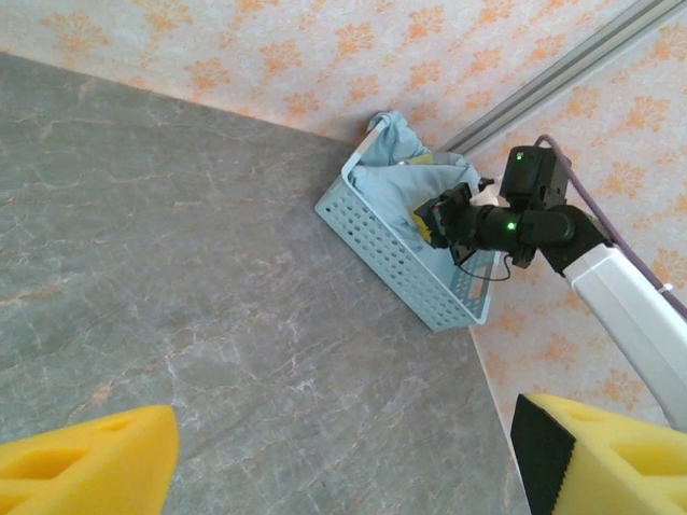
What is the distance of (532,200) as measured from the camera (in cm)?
49.0

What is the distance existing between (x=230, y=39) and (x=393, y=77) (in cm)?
24.3

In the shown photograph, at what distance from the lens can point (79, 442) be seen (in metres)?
0.072

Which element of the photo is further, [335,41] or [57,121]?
[335,41]

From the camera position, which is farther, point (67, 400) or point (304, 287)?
point (304, 287)

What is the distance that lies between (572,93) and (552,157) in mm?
289

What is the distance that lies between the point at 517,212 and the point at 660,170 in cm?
27.2

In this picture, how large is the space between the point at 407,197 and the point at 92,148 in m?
0.421

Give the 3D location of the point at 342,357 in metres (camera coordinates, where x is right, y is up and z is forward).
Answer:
(-0.001, -0.123, 0.524)

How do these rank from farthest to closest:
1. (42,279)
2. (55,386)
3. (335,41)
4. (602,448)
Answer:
(335,41), (42,279), (55,386), (602,448)

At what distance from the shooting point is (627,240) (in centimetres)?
62.5

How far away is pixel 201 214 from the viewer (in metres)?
0.479

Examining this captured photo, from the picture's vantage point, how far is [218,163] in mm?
524

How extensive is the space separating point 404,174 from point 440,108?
0.160m

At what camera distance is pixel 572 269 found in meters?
0.422

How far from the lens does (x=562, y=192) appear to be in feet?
1.632

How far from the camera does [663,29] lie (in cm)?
59.9

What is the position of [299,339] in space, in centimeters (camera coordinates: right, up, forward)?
(-5.1, -9.6, 49.5)

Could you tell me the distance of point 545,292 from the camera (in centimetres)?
71.0

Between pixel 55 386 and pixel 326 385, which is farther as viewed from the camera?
pixel 326 385

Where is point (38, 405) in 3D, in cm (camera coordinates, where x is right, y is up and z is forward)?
(-23.5, -11.4, 32.0)

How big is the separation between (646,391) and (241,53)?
0.710m

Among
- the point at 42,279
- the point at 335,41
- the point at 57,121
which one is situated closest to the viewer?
the point at 42,279
